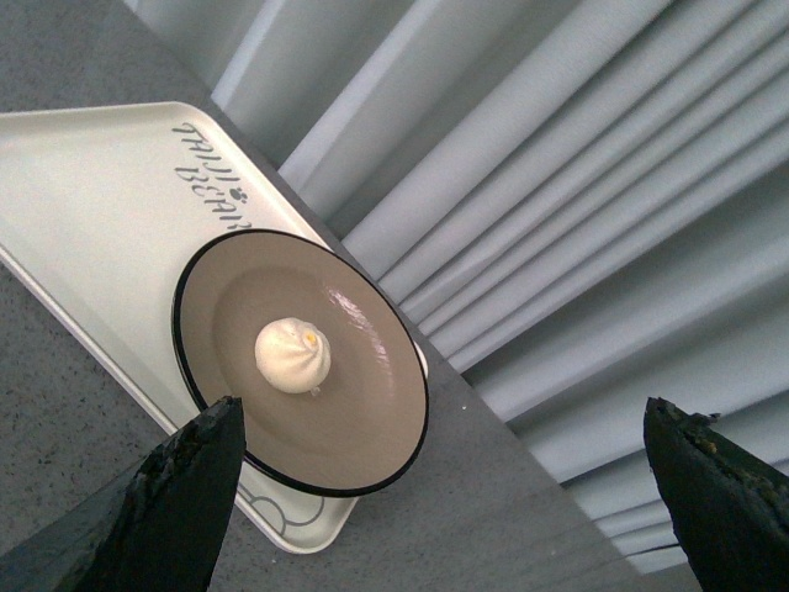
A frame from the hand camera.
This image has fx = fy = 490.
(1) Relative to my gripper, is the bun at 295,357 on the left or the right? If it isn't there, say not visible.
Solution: left
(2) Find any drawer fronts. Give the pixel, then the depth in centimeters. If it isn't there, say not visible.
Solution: not visible
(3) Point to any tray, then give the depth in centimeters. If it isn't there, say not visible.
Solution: 99,197, 37 centimeters
